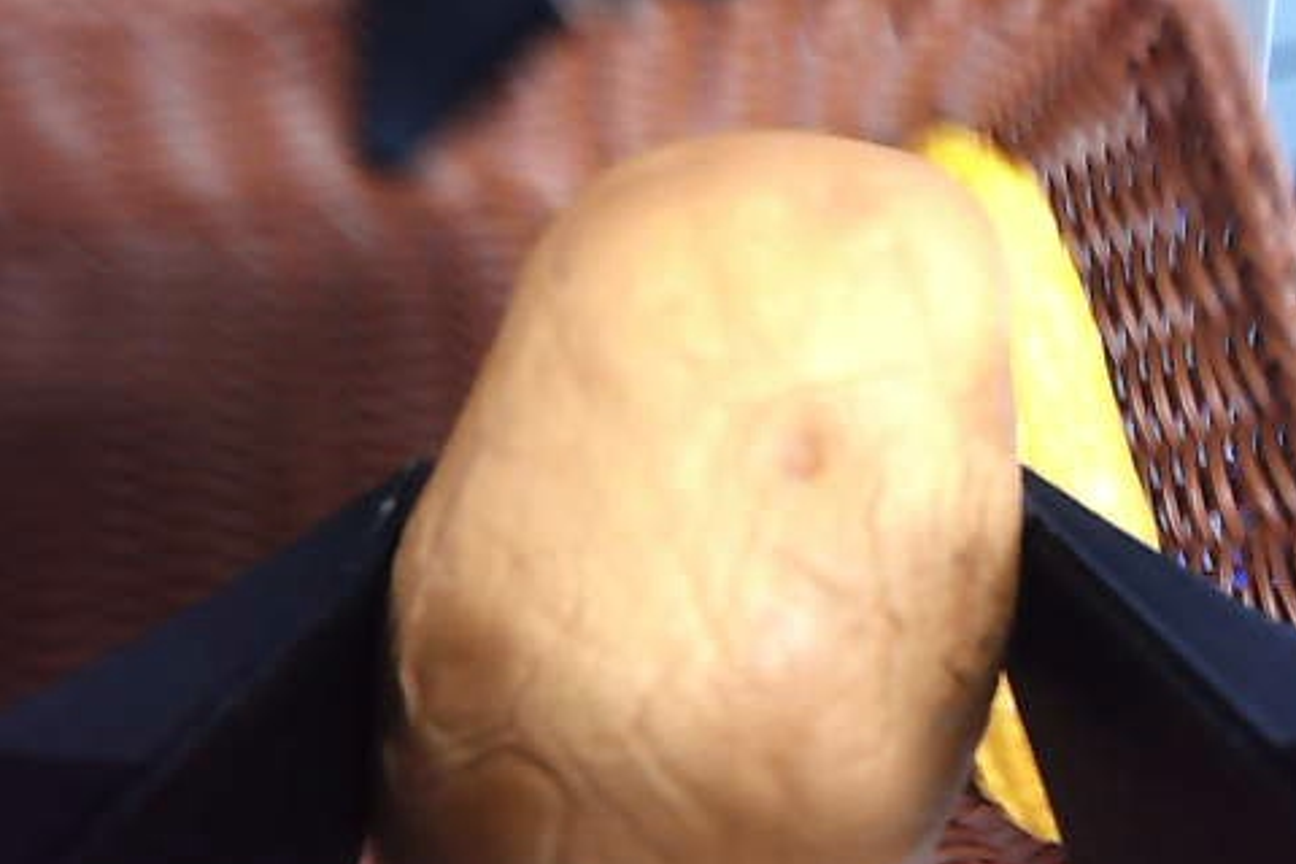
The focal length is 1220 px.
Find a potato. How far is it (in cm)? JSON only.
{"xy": [706, 562], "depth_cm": 9.4}
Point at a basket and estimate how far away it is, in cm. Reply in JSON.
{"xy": [136, 319], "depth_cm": 26.2}
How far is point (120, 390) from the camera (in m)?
0.256
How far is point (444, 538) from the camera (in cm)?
10.4
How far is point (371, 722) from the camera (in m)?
0.109
